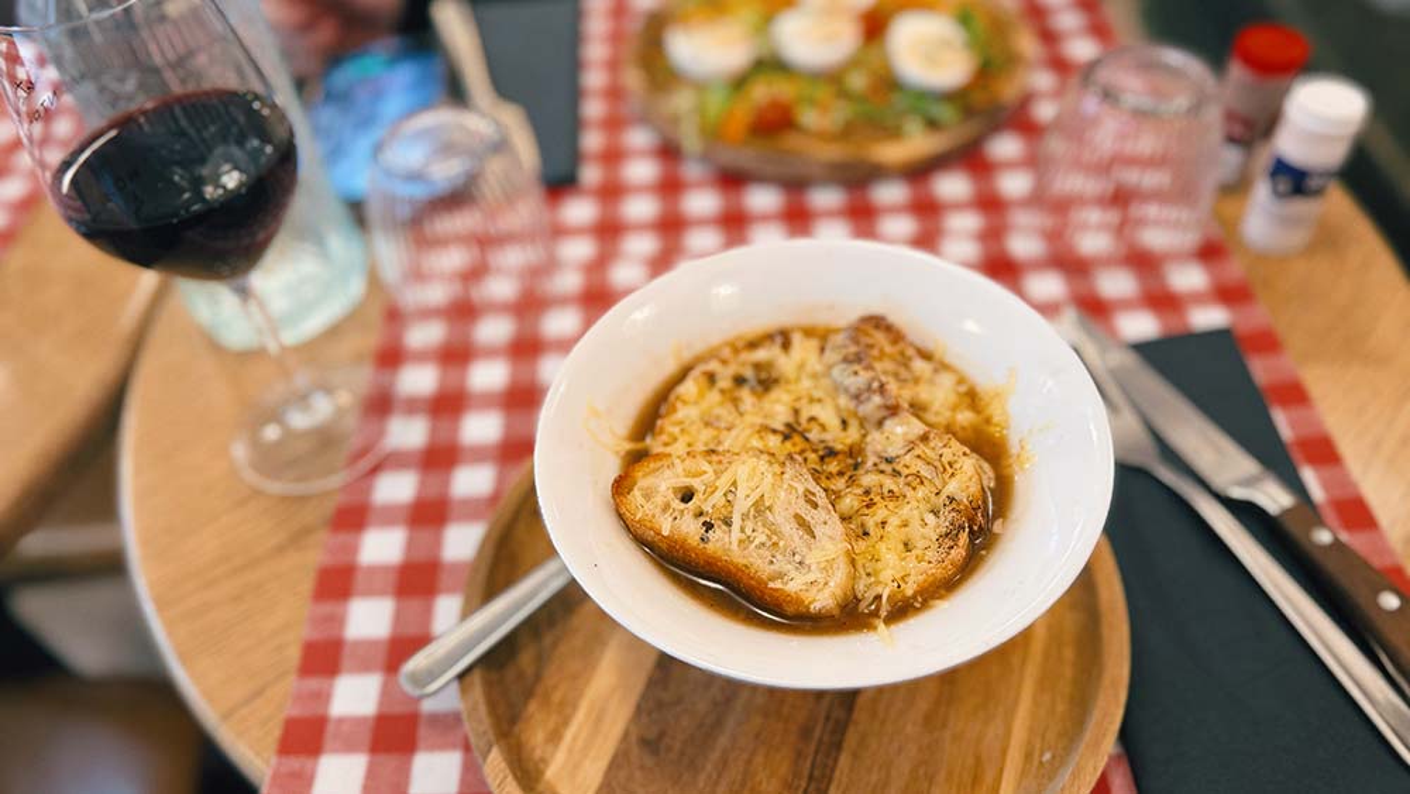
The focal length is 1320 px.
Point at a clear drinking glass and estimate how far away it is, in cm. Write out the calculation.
Position in the image: (1134, 151)
Edge pixels: (1101, 246), (1171, 47)
Apparent span = √((1171 - 1101)² + (246 - 47)²) = 211 px
True span ≈ 9.8 cm
Distance = focal length · true span / apparent span = 1320 · 9.8 / 211 = 61.3 cm
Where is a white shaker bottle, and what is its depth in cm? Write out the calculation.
Position in the image: (1303, 162)
Edge pixels: (1262, 253), (1341, 78)
Apparent span = √((1341 - 1262)² + (253 - 78)²) = 192 px
True span ≈ 8.1 cm
Distance = focal length · true span / apparent span = 1320 · 8.1 / 192 = 55.7 cm
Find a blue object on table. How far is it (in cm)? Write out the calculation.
Position in the image: (371, 105)
Edge pixels: (329, 178), (416, 44)
Apparent span = √((416 - 329)² + (178 - 44)²) = 160 px
True span ≈ 8.2 cm
Distance = focal length · true span / apparent span = 1320 · 8.2 / 160 = 67.6 cm
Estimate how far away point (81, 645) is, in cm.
69.5
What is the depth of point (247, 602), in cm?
50.5
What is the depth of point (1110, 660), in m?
0.443
